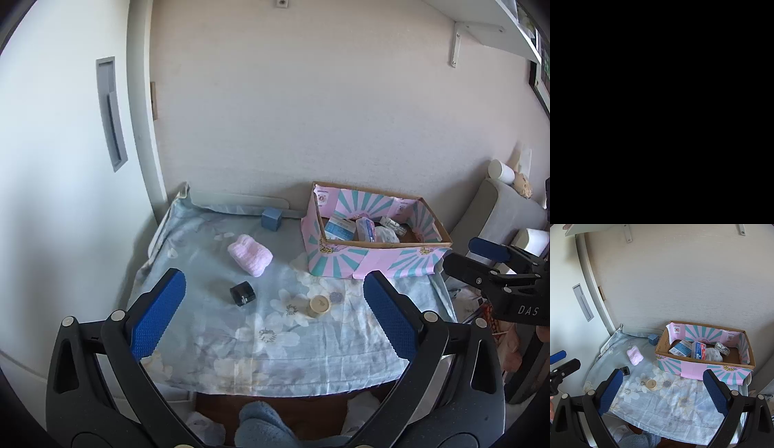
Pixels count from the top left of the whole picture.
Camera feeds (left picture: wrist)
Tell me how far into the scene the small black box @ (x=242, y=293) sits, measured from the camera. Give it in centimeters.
About 34.5 centimetres from the camera.
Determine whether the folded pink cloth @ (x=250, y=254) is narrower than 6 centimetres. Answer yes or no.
no
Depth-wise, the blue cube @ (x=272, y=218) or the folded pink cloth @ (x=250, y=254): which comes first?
the folded pink cloth
